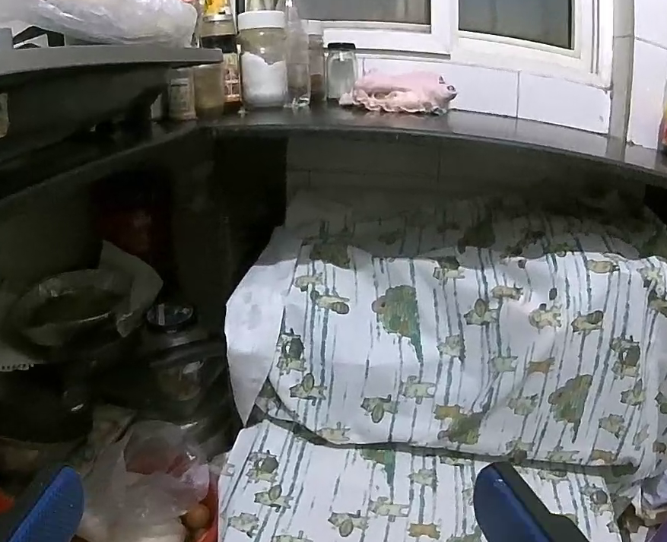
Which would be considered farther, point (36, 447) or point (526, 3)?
point (526, 3)

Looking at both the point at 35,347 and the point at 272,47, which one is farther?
the point at 272,47

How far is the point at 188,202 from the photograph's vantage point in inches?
26.83

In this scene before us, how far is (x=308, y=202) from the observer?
88.4 centimetres

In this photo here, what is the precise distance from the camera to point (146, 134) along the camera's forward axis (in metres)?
0.470

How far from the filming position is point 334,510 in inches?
22.00

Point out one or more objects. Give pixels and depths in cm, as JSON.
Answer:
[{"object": "dark counter", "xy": [433, 133], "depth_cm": 50.4}, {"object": "patterned cloth", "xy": [433, 426], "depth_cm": 62.7}]

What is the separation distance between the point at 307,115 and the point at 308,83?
211 millimetres

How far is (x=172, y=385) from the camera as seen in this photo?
2.098ft

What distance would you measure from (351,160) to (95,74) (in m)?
0.594

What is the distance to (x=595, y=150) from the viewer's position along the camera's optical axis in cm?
51.6

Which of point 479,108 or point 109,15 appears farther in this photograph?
point 479,108

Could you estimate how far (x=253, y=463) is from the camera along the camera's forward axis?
0.623 m

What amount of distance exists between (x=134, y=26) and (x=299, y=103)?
0.446 metres

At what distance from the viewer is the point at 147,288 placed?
30.02 inches

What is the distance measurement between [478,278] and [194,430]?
0.519m

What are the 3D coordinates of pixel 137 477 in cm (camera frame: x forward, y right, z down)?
(59.4, -28.5, 30.0)

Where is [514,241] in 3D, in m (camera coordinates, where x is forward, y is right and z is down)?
(0.655, 0.267, -0.049)
